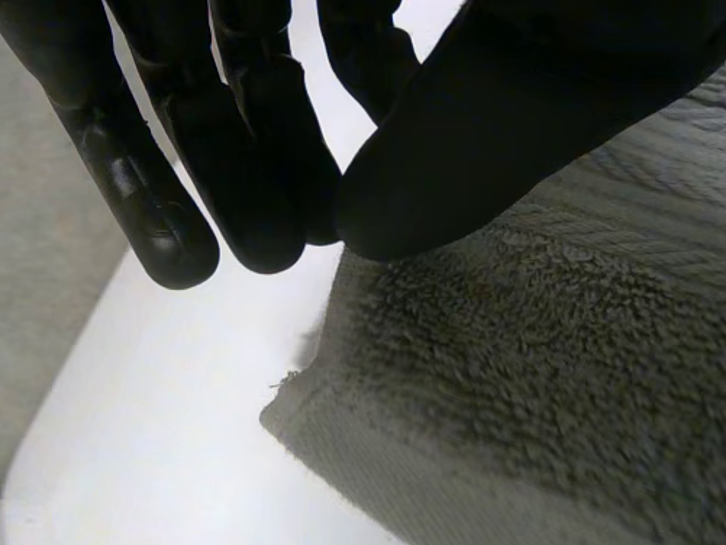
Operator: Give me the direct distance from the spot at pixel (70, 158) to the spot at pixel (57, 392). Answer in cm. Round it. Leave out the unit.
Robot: 24
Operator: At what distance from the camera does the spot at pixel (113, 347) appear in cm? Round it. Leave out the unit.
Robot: 51
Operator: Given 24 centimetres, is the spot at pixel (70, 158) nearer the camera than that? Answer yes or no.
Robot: no
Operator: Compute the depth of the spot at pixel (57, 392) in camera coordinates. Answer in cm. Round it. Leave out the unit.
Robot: 56
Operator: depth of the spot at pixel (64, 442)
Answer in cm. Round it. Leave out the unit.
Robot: 49
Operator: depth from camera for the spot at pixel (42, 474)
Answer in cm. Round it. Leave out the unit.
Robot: 49
